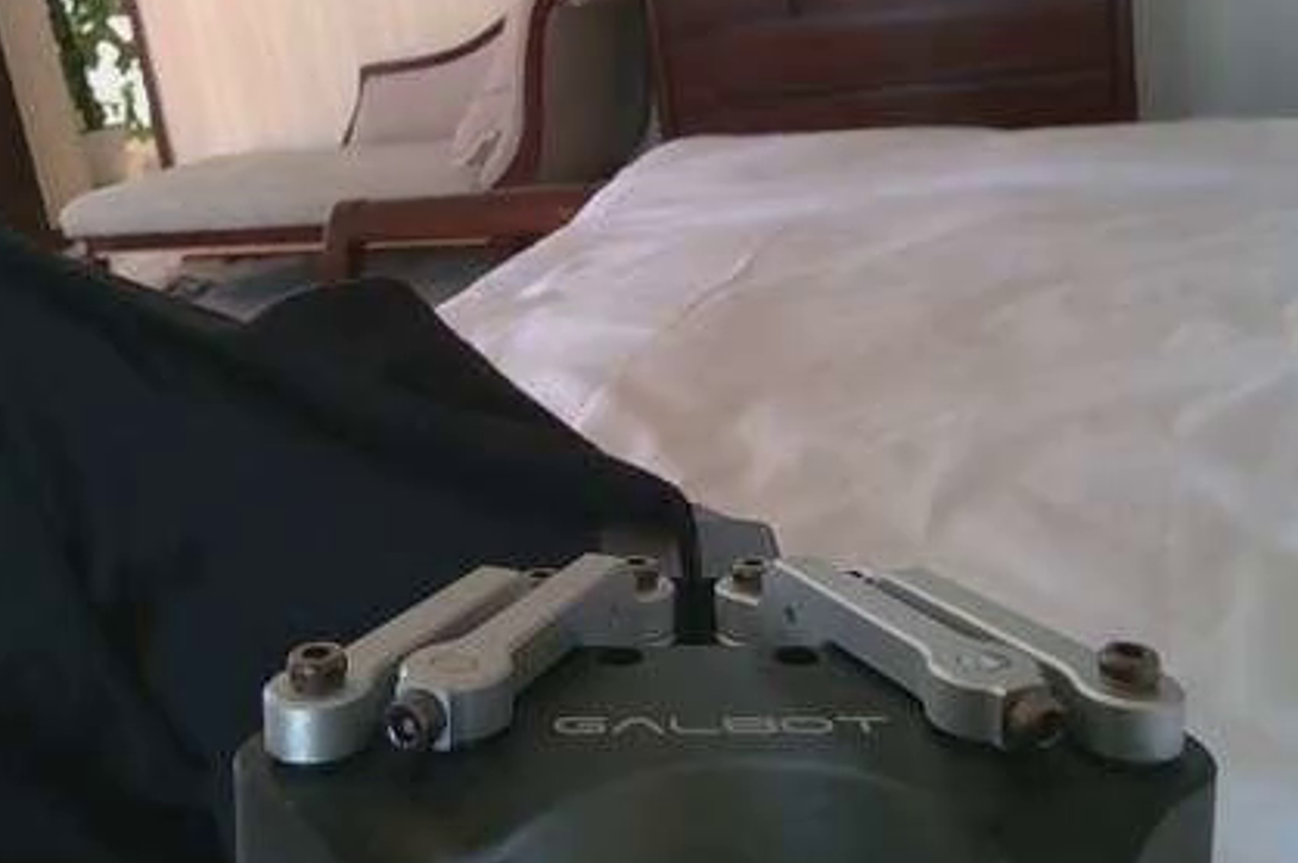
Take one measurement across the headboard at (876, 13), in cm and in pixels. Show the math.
Real size ≈ 112.0 cm
Endpoints: (650, 25), (1127, 1)
Apparent size = √((1127 - 650)² + (25 - 1)²) = 478 px
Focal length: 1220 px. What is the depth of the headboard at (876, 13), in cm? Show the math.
Distance from the camera = focal length × real size / apparent size = 1220 × 112.0 / 478 = 285.9 cm
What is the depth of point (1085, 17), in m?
2.687
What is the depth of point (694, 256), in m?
1.041
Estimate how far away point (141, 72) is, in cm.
435.5
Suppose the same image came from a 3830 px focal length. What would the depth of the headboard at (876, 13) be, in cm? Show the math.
Distance from the camera = focal length × real size / apparent size = 3830 × 112.0 / 478 = 897.4 cm
